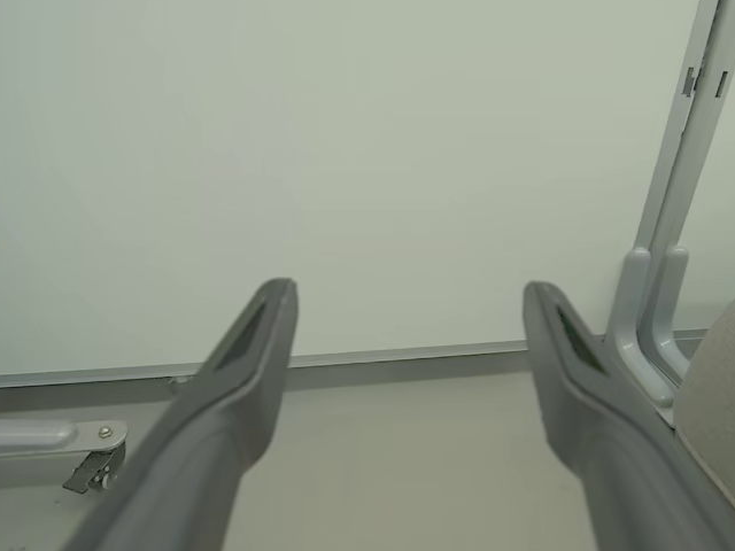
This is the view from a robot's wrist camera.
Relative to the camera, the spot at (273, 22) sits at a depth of 60 cm.
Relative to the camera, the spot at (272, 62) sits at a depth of 62 cm.
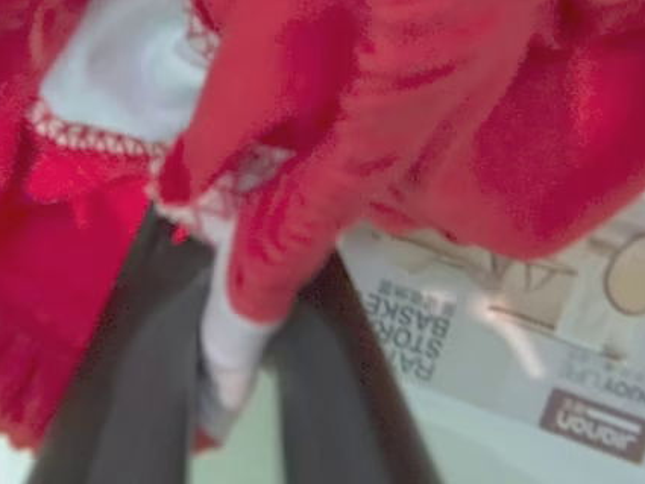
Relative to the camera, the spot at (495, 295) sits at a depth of 14 cm.
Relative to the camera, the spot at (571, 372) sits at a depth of 14 cm.
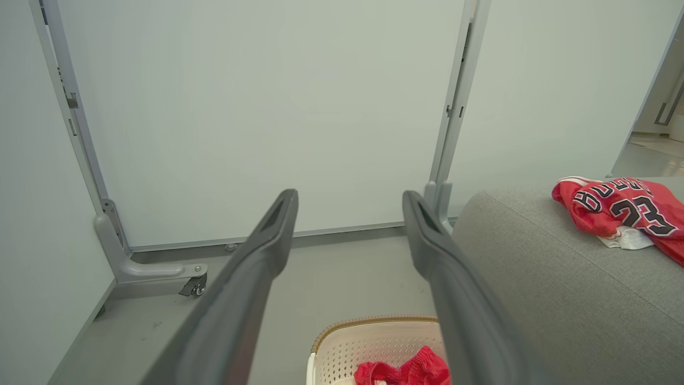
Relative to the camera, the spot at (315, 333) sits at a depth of 62 cm.
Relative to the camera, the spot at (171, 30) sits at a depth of 55 cm.
